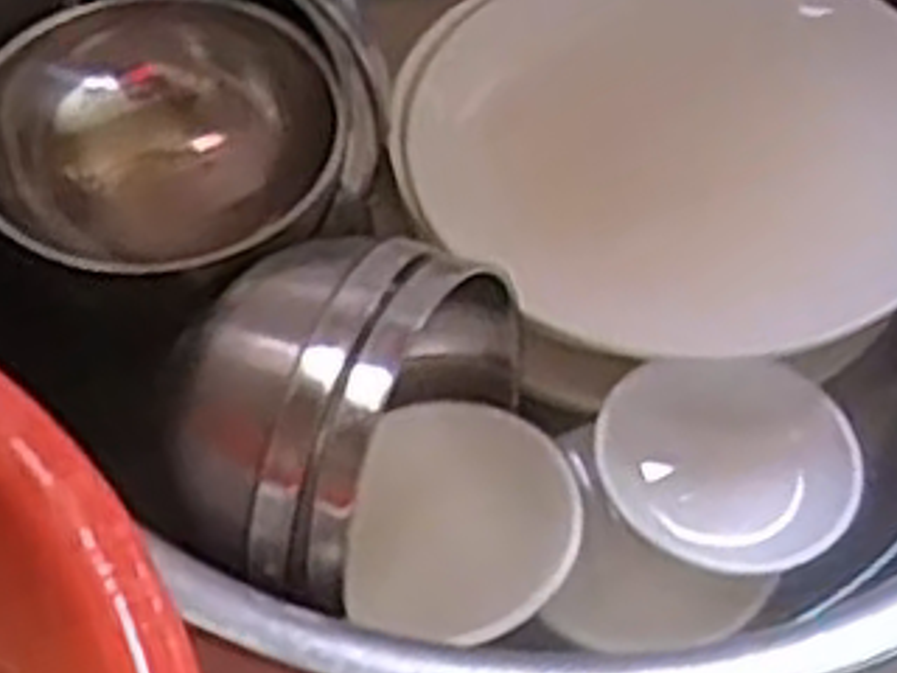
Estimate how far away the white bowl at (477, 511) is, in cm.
59.9
